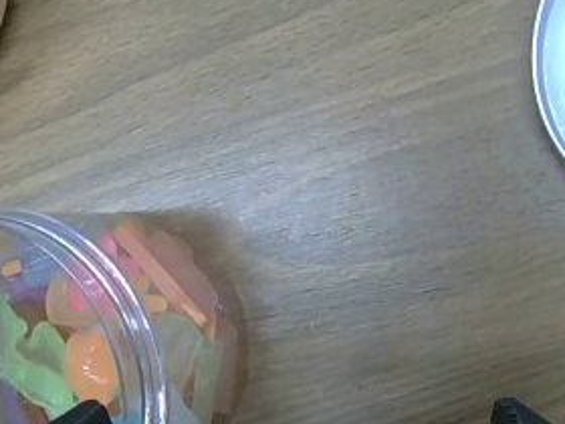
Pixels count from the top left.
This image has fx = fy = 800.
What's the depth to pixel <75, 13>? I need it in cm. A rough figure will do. 25 cm
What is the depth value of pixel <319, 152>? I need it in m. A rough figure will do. 0.22 m
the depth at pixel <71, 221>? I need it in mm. 190 mm
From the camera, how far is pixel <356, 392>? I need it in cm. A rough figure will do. 22 cm
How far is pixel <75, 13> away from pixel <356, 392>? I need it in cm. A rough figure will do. 14 cm
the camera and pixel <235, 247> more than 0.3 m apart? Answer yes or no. no
